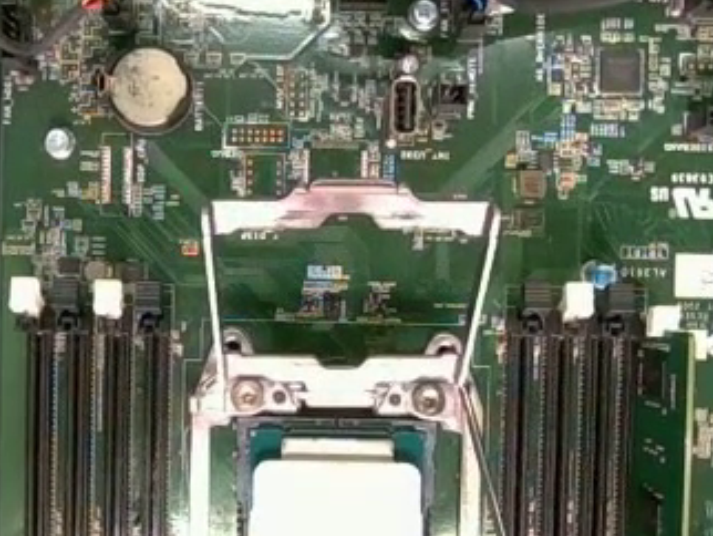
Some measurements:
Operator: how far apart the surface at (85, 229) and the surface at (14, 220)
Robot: 1.9 cm
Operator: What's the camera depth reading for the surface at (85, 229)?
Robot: 22.6 cm
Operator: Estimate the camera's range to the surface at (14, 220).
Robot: 22.5 cm
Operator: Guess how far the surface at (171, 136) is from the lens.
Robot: 22.8 cm
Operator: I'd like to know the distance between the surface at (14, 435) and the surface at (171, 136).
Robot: 8.9 cm
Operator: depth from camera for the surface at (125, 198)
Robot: 22.7 cm
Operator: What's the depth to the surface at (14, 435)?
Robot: 22.4 cm
